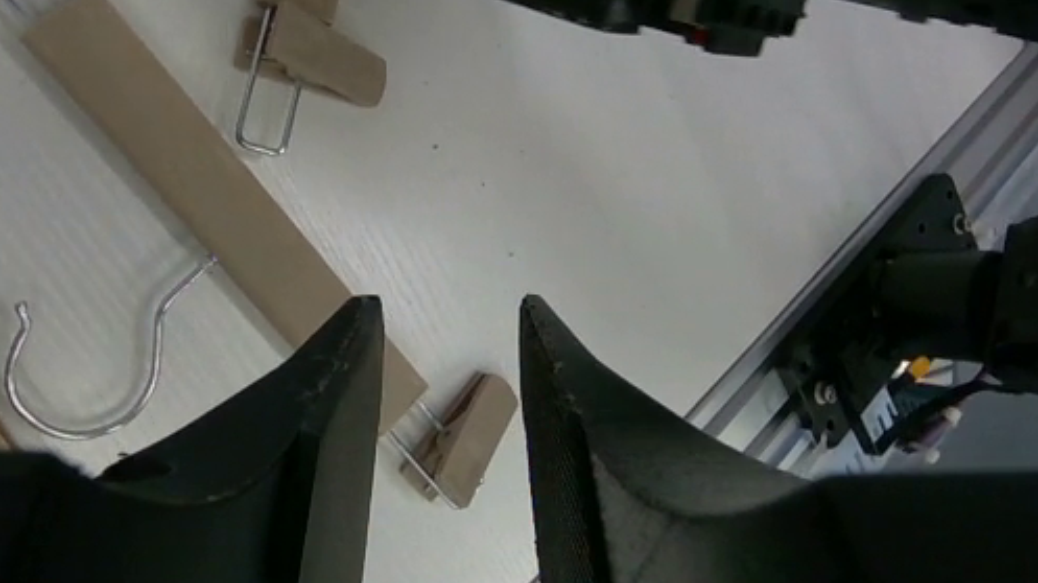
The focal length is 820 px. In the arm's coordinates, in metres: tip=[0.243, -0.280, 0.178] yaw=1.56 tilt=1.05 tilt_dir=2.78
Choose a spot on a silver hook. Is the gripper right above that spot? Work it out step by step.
Silver hook: pixel (166, 304)
Spot straight below the gripper: (211, 299)
Offset right in the picture: about -0.016 m
Offset up in the picture: about -0.001 m
Picture right, in the arm's axes = (cos(yaw), sin(yaw)) = (cos(1.56), sin(1.56)) = (0.011, 1.000)
Picture up, in the arm's axes = (-sin(yaw), cos(yaw)) = (-1.000, 0.011)
Move = offset right * picture right + offset up * picture up = -0.016 * (0.011, 1.000) + (-0.001) * (-1.000, 0.011) = (0.001, -0.016) m
Target = tip + move = (0.243, -0.280) + (0.001, -0.016) = (0.244, -0.296) m
Length of the move = sqrt(0.001^2 + (-0.016)^2) = 0.016 m
Lined up (within 0.02 m)? 0.016 < 0.02, so yes
